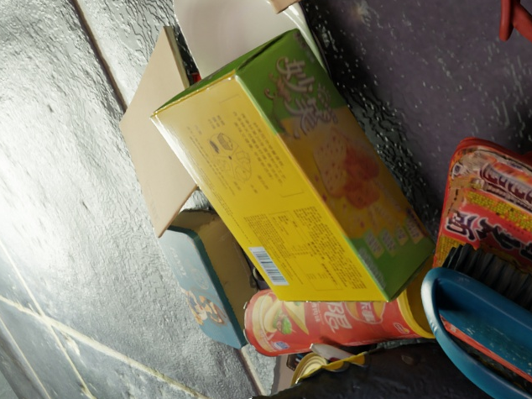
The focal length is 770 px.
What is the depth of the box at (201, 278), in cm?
91.5
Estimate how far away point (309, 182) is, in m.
0.59
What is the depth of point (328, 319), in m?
0.67
